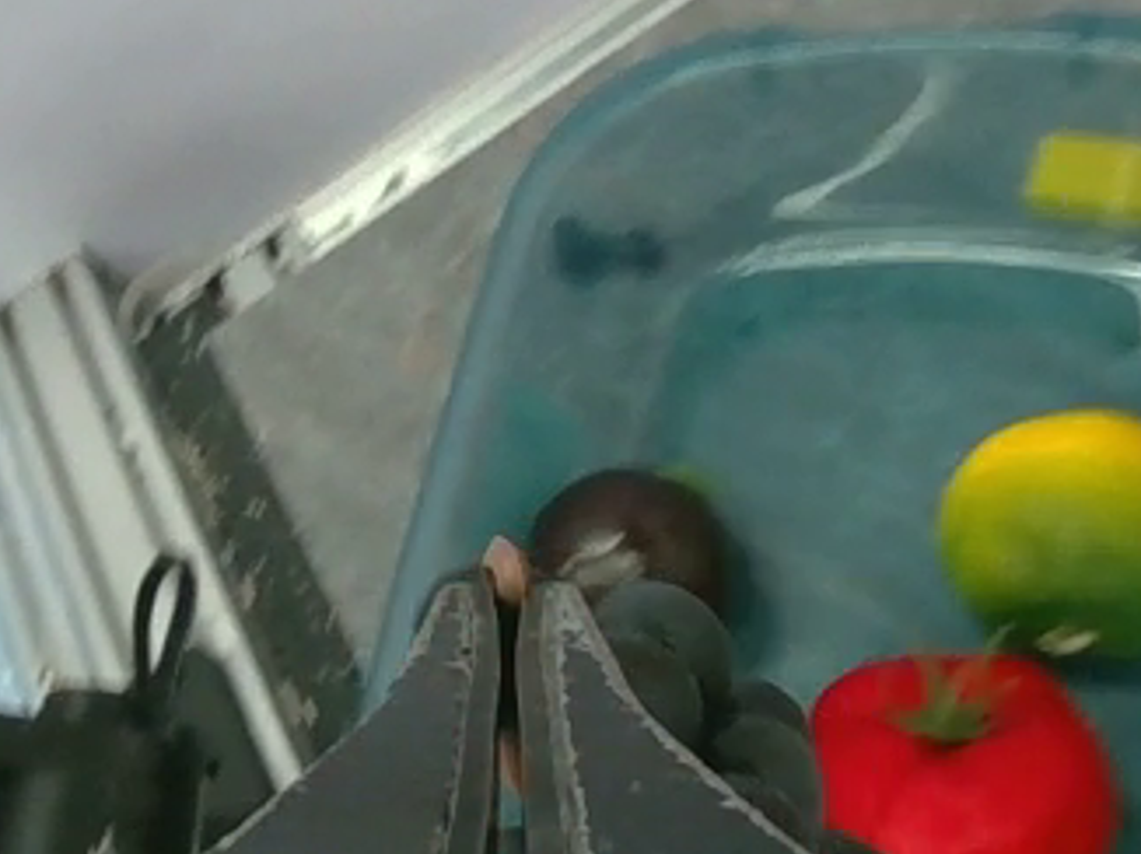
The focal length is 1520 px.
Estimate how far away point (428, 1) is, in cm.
66.3
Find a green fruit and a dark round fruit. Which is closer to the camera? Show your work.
Green fruit: pixel (1076, 509), depth: about 39.6 cm
Dark round fruit: pixel (624, 526), depth: about 45.2 cm
Compare the depths: 39.6 < 45.2
Closer to the camera: green fruit
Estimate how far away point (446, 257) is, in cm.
60.2
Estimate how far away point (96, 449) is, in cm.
62.3
